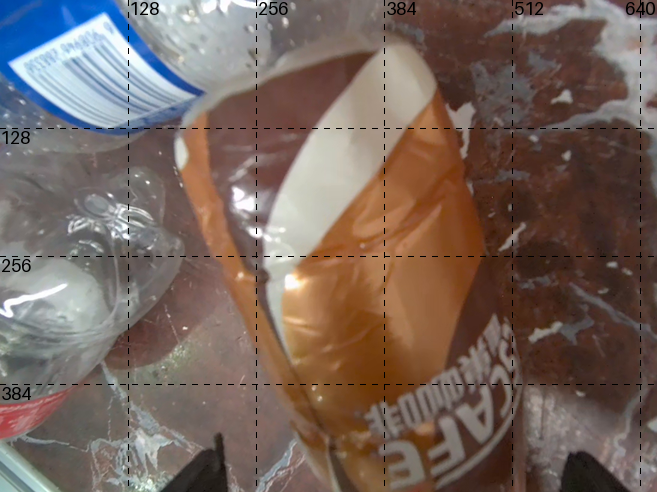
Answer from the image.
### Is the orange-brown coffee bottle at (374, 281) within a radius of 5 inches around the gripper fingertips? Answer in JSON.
{"value": true}

